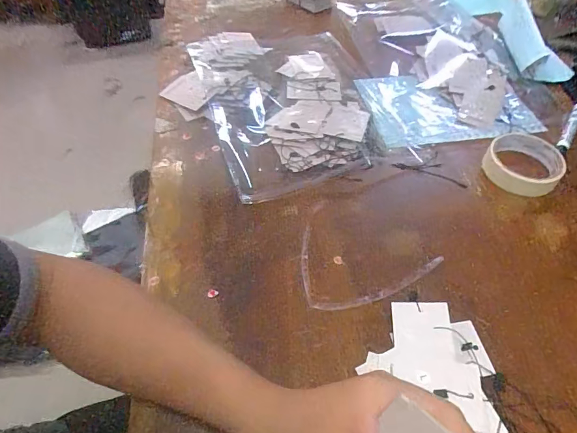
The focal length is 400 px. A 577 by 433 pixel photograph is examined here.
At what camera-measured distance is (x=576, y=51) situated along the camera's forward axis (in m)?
0.63

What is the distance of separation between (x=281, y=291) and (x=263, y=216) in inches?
3.71

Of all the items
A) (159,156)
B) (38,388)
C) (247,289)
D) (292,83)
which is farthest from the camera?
(38,388)

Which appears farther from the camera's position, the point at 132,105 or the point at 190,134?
the point at 132,105

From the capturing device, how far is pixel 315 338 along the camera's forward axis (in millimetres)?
364

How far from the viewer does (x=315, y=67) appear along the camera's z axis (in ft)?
2.08

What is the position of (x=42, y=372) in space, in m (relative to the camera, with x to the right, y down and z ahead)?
(-0.642, 0.408, 1.078)

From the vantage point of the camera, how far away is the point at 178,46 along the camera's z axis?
2.158ft

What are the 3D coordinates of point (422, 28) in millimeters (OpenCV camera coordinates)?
(241, -337, 713)

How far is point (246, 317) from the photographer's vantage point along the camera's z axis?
1.234ft

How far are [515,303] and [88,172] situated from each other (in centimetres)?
209.6

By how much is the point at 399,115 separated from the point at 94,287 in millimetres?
433

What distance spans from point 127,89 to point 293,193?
163.0 centimetres

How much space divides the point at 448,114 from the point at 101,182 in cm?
191.1

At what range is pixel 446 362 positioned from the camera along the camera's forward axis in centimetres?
33.2

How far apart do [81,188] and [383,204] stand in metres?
2.01

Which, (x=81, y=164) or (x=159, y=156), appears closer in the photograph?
(x=159, y=156)

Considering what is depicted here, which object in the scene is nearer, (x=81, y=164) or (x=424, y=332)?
(x=424, y=332)

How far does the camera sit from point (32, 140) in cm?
205.4

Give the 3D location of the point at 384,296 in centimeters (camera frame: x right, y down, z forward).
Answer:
(9.3, 7.7, 38.6)

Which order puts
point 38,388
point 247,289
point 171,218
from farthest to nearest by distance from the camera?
point 38,388, point 171,218, point 247,289

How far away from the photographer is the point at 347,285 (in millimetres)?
399

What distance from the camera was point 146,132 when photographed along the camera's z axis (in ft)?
6.17
